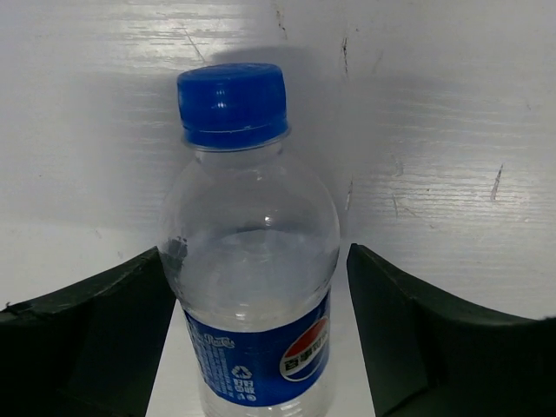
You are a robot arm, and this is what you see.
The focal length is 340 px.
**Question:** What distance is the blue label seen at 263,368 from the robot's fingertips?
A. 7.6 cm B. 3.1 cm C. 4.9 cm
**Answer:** C

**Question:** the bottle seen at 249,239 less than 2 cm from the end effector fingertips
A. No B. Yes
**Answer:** A

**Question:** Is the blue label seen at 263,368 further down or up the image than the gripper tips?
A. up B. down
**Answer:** B

